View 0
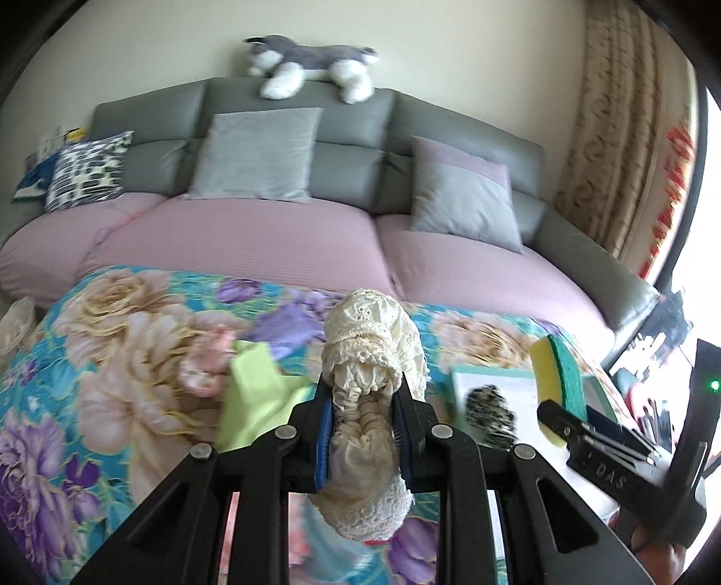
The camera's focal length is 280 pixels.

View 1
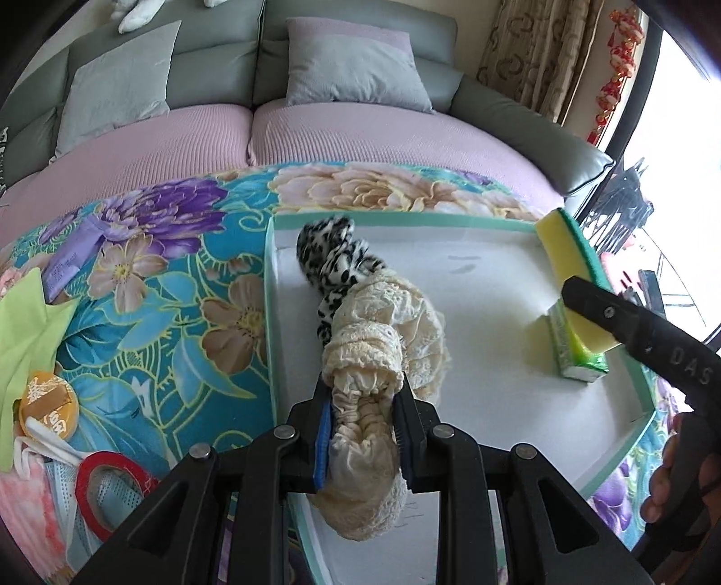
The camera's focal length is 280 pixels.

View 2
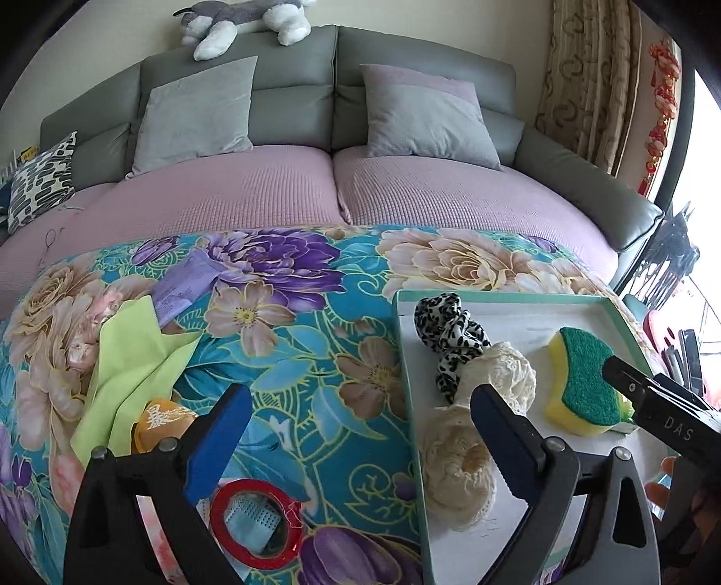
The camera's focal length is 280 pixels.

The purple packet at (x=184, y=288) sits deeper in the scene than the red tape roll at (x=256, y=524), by 11.1 centimetres.
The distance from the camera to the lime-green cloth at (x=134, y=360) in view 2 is 15.4 centimetres.
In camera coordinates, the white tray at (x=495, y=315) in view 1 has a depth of 19.1 centimetres.
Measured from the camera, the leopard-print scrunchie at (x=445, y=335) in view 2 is 17.8 centimetres away.
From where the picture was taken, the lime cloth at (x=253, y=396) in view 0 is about 21.9 centimetres away.
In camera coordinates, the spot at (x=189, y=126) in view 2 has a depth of 53.2 centimetres.
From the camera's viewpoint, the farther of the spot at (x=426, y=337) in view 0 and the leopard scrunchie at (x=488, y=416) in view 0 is the spot at (x=426, y=337) in view 0.
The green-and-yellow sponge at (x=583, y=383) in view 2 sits 16.5 centimetres from the camera.
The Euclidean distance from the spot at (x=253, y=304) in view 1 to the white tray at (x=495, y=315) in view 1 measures 17.2 centimetres.
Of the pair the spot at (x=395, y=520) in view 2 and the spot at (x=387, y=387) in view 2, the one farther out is the spot at (x=387, y=387) in view 2.
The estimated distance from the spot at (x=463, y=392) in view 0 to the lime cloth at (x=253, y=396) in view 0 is 23.4 centimetres.
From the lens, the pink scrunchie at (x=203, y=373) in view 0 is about 22.1 centimetres away.
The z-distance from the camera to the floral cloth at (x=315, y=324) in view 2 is 23.3 centimetres.
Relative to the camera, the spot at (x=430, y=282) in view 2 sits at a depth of 28.4 centimetres.
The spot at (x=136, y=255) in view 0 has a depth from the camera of 41.8 centimetres.
